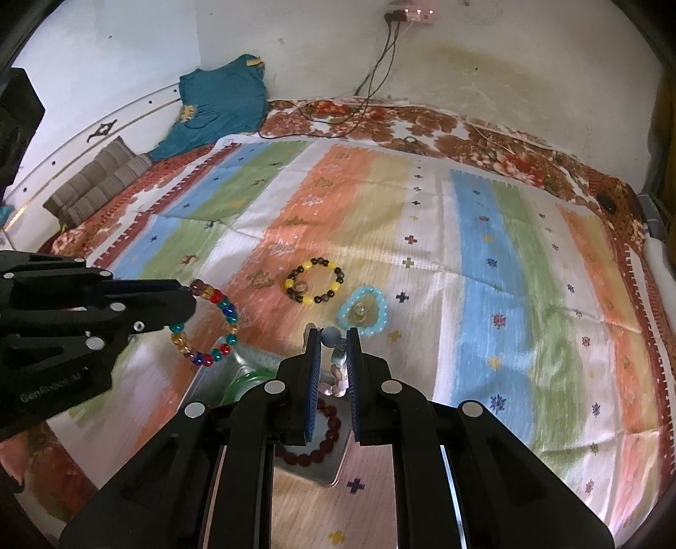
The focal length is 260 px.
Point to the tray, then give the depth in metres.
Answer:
(325,469), 0.191 metres

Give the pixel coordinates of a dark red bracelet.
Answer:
[321,439]

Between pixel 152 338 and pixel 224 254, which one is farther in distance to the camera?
pixel 224 254

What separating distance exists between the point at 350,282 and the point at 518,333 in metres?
0.244

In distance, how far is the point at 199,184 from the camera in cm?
54.0

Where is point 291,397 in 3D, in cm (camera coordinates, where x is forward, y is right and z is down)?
(7.5, -1.4, 3.8)

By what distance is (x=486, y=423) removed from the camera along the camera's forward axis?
0.056 meters

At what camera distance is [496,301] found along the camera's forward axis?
0.313 metres

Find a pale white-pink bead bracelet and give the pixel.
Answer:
(338, 372)

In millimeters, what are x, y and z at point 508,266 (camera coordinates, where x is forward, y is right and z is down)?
(361, 281, -17)

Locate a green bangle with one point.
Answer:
[245, 380]

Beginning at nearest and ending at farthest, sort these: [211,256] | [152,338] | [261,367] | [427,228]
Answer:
[261,367], [152,338], [211,256], [427,228]

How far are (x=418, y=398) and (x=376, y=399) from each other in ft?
0.044

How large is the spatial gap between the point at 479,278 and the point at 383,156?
409 millimetres

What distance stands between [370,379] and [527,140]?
39.91 inches

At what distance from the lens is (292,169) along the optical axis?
0.547 m

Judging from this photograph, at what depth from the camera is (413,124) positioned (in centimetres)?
72.2

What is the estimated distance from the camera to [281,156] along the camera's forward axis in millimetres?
602

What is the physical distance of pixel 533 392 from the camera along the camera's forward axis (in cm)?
22.7

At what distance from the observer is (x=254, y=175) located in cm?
54.3

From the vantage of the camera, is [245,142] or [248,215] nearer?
[248,215]
